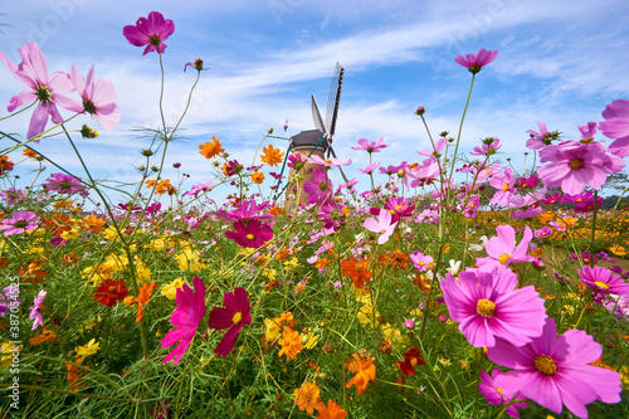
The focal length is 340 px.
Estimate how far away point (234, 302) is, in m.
0.310
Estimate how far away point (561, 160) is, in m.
0.358
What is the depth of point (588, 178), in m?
0.350
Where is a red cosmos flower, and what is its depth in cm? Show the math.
Position in the image: (230, 318)
Edge pixels: (219, 355), (239, 287)
Size in the image = √((239 - 219)² + (355 - 287)²) = 71 px
Actual size ≈ 6.4 cm
Depth = focal length · actual size / size in the image = 340 · 6.4 / 71 = 30.6 cm
